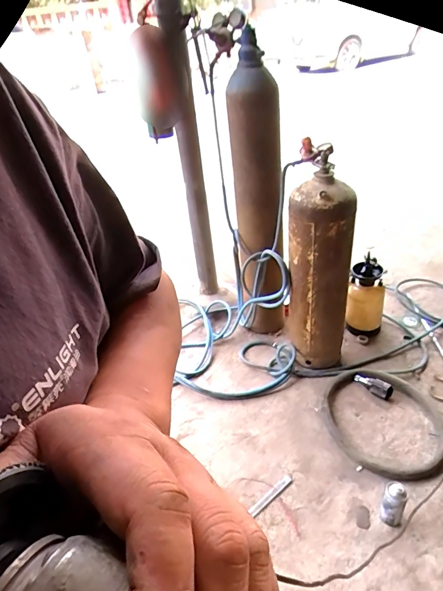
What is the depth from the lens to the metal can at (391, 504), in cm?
126.3
